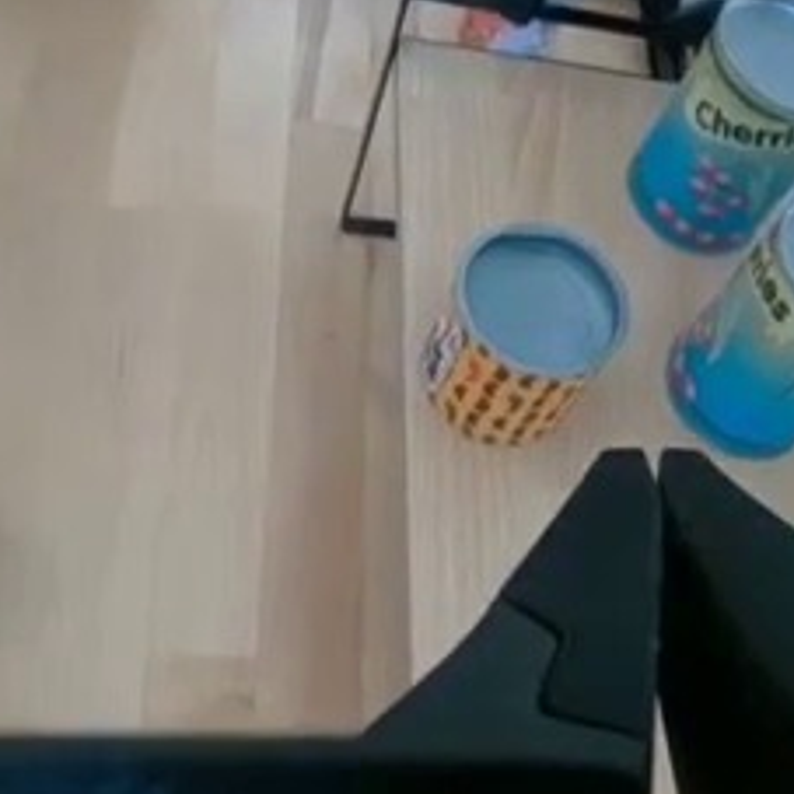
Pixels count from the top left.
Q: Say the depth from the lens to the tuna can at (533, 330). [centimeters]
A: 40.4 centimeters
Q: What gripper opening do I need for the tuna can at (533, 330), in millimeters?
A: 57 millimeters
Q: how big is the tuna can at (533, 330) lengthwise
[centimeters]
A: 8.4 centimeters
